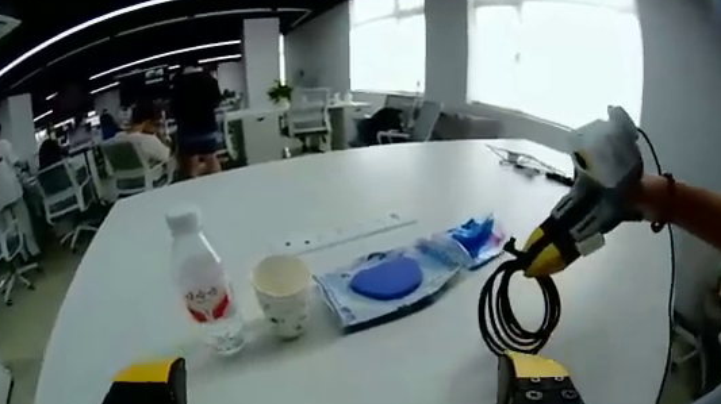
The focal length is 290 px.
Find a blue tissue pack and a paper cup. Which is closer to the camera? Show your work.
Blue tissue pack: at (383, 287), depth ≈ 37.9 cm
Paper cup: at (282, 276), depth ≈ 33.0 cm
Compare the depths: 33.0 < 37.9
Closer: paper cup
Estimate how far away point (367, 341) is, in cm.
31.9
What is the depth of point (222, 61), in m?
4.91
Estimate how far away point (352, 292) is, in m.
0.38
